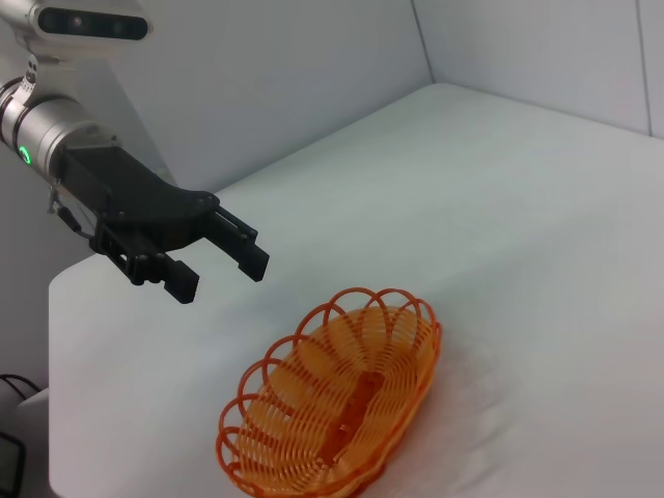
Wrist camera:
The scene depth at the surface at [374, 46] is 90 cm.
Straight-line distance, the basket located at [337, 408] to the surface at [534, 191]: 30 cm.
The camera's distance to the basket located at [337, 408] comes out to 45 cm.
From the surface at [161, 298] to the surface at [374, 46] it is 47 cm.
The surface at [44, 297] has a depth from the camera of 118 cm.
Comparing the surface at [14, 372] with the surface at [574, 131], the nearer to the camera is the surface at [574, 131].
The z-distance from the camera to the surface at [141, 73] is 80 cm.
